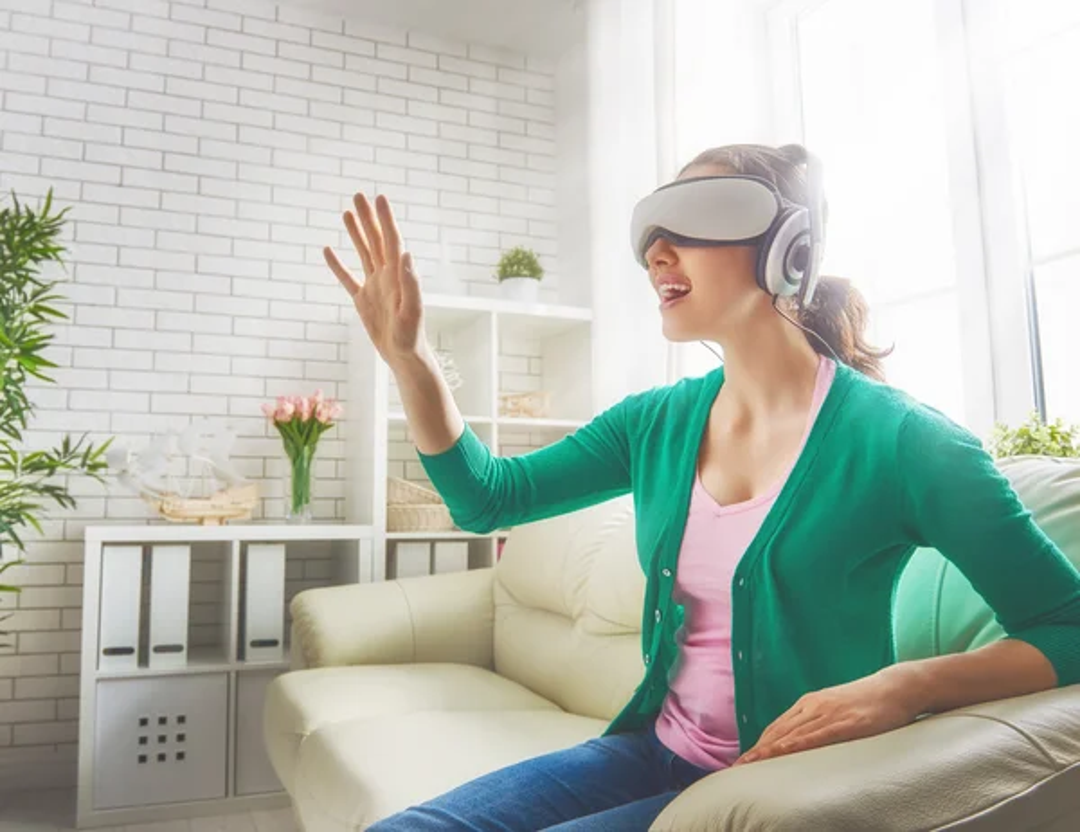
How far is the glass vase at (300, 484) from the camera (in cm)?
332.2
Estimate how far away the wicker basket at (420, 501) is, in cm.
334.0
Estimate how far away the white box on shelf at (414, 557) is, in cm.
333.2
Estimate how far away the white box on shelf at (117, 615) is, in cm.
292.8
